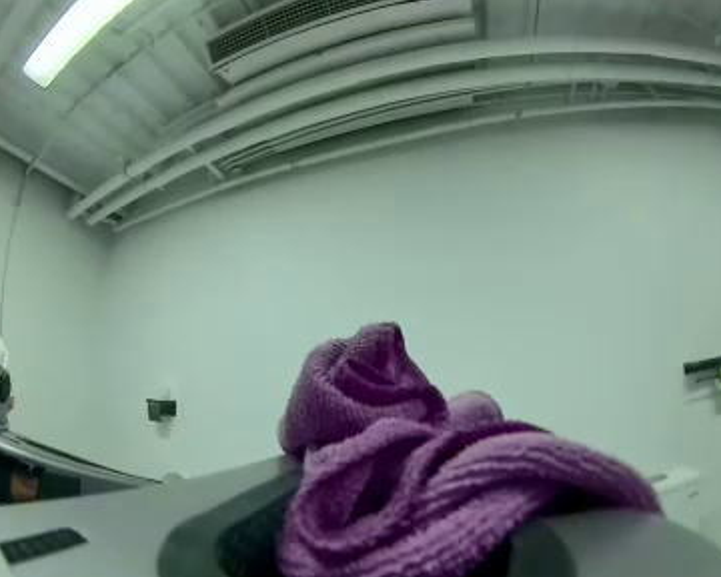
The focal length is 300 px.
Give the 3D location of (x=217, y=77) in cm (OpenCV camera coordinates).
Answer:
(-90.5, -134.8, 161.1)

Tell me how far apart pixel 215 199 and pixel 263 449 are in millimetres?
1769

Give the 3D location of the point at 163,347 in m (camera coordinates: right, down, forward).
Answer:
(-1.357, 0.395, 1.845)

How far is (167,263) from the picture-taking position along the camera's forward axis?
208.0 cm

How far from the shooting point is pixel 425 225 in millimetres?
1553

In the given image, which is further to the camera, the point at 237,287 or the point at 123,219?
the point at 123,219

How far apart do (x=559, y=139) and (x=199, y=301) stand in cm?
244.0

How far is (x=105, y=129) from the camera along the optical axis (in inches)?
67.81

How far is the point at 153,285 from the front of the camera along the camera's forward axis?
206.4cm

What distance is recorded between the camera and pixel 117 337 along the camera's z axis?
2.04 meters

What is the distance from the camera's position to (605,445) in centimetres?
99.5

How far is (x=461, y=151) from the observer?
1.63m

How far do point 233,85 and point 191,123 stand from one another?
17.47 inches

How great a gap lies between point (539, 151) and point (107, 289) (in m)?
3.48

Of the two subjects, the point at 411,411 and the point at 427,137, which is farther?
the point at 427,137

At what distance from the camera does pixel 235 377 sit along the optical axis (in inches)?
63.28

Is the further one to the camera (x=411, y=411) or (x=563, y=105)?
(x=563, y=105)

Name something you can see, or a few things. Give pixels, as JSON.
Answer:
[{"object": "cloth", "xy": [393, 493]}]
